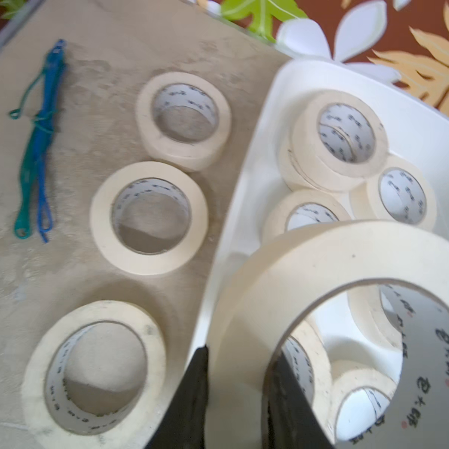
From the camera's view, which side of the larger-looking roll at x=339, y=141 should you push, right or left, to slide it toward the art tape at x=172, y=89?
right
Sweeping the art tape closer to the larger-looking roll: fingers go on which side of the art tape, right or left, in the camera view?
left
